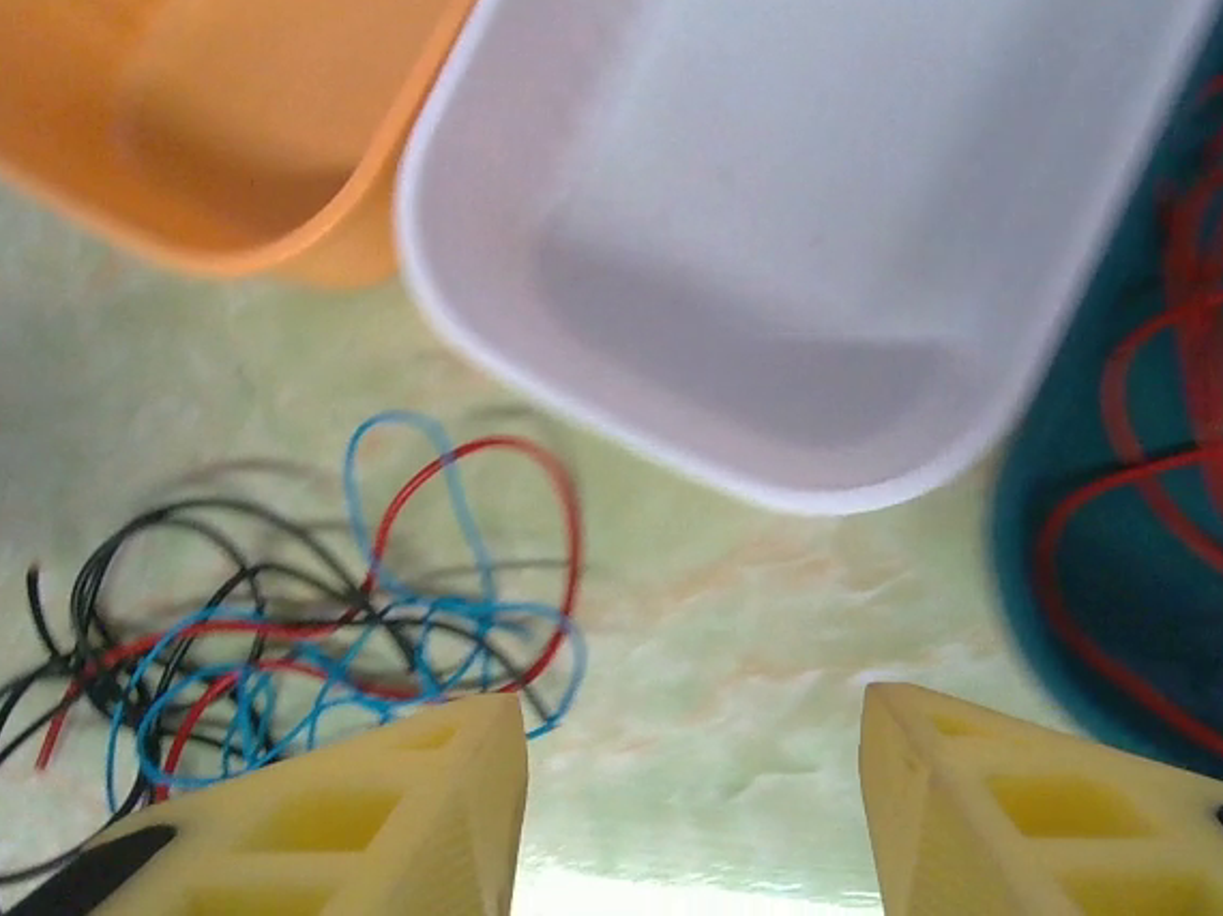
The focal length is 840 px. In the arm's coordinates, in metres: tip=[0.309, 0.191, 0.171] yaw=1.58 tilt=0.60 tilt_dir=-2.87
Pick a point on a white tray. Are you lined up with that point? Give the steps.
White tray: at (844, 101)
Going straight down, the gripper lands at: (783, 601)
Offset right in the image ≈ 0.024 m
Offset up in the image ≈ 0.154 m
Image right, in the arm's axes = (cos(yaw), sin(yaw)) = (cos(1.58), sin(1.58)) = (-0.009, 1.000)
Image up, in the arm's axes = (-sin(yaw), cos(yaw)) = (-1.000, -0.009)
Move = offset right * image right + offset up * image up = 0.024 * (-0.009, 1.000) + 0.154 * (-1.000, -0.009) = (-0.154, 0.023) m
Goal = tip + move = (0.309, 0.191) + (-0.154, 0.023) = (0.155, 0.214) m
Length of the move = sqrt((-0.154)^2 + 0.023^2) = 0.156 m
Lined up (within 0.02 m)? 0.156 >= 0.02, so no
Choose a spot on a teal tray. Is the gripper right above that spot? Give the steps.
Teal tray: at (1058, 593)
Going straight down, the gripper lands at: (783, 601)
Offset right in the image ≈ 0.077 m
Offset up in the image ≈ 0.002 m
Image right, in the arm's axes = (cos(yaw), sin(yaw)) = (cos(1.58), sin(1.58)) = (-0.009, 1.000)
Image up, in the arm's axes = (-sin(yaw), cos(yaw)) = (-1.000, -0.009)
Move = offset right * image right + offset up * image up = 0.077 * (-0.009, 1.000) + 0.002 * (-1.000, -0.009) = (-0.003, 0.077) m
Goal = tip + move = (0.309, 0.191) + (-0.003, 0.077) = (0.306, 0.268) m
Length of the move = sqrt((-0.003)^2 + 0.077^2) = 0.077 m
Lined up (within 0.02 m)? 0.077 >= 0.02, so no
